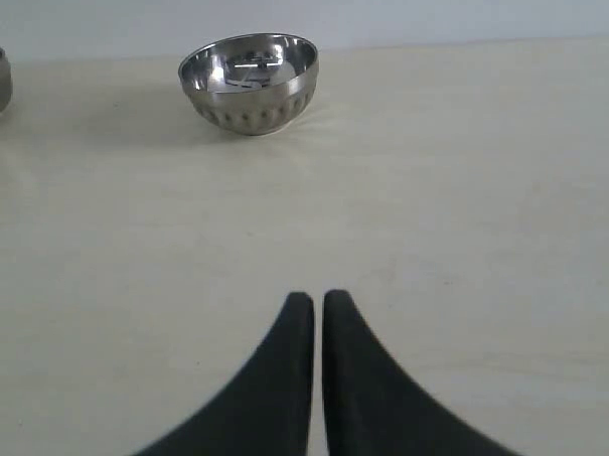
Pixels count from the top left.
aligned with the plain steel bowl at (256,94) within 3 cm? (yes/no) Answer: no
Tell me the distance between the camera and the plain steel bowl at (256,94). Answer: 43.6 cm
